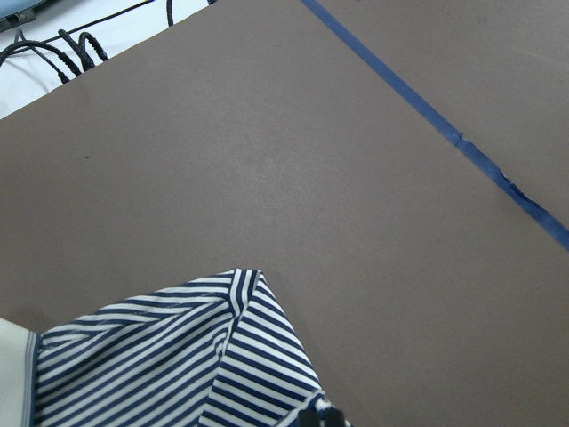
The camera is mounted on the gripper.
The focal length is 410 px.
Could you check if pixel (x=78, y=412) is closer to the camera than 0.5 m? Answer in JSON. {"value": true}
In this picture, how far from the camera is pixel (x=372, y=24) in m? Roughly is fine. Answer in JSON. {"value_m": 0.33}
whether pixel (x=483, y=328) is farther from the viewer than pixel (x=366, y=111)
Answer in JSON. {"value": false}
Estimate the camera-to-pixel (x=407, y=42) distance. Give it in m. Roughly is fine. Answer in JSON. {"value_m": 0.32}
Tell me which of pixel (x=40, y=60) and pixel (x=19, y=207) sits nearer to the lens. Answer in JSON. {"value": "pixel (x=19, y=207)"}
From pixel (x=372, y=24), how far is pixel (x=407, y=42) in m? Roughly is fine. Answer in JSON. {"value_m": 0.03}
